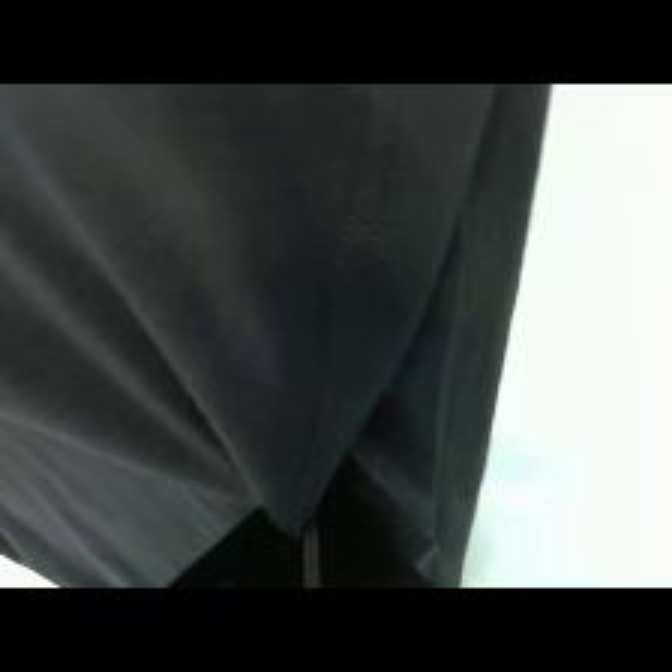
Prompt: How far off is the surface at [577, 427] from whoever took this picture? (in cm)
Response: 17.6 cm

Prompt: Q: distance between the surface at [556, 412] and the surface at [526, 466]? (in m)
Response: 0.023 m

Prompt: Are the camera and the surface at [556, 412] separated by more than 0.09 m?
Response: yes

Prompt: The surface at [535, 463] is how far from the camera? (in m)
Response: 0.190 m

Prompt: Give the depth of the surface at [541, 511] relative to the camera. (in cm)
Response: 19.9 cm

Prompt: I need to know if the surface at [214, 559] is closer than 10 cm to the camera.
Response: no

